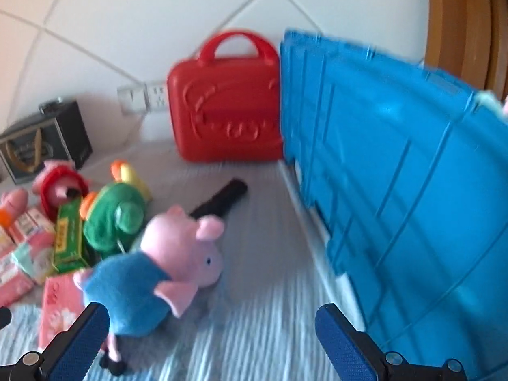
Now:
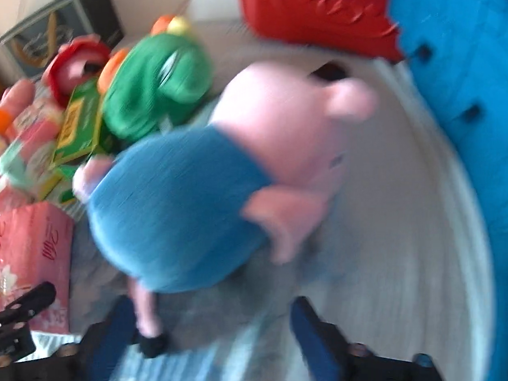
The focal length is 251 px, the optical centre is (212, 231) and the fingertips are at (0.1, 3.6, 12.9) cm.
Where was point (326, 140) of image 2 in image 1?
[196, 253]
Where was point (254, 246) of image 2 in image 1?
[167, 311]
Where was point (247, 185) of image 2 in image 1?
[155, 280]
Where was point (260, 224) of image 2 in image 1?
[164, 300]
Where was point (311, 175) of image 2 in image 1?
[189, 271]
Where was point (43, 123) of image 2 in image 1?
[44, 234]
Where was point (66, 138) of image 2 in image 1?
[60, 247]
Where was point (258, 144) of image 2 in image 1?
[158, 260]
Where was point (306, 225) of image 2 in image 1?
[187, 299]
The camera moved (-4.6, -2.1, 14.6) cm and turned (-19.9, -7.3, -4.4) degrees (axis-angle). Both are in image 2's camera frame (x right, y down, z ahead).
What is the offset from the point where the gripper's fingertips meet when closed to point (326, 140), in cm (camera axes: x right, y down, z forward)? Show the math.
In image 1: (196, 253)
Lens distortion: too large to triangulate
Depth by eye ≈ 12.5 cm
Right of the camera ≈ 6.4 cm
Down from the camera ≈ -5.1 cm
Offset = (right, down, depth) - fingertips = (6.4, -5.1, 12.5) - (0.1, 3.6, 12.9) = (6.3, -8.7, -0.4) cm
Between the fingers? no
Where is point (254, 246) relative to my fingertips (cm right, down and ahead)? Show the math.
In image 1: (167, 311)
Lens distortion: too large to triangulate
Depth by eye ≈ 13.3 cm
Right of the camera = (x - centre x) × depth / focal length = (254 - 212) × 13.3 / 251 = 2.2 cm
Down from the camera = (y - centre y) × depth / focal length = (246 - 231) × 13.3 / 251 = 0.8 cm
Offset = (right, down, depth) - fingertips = (2.2, 0.8, 13.3) - (0.1, 3.6, 12.9) = (2.1, -2.8, 0.4) cm
Between the fingers? no
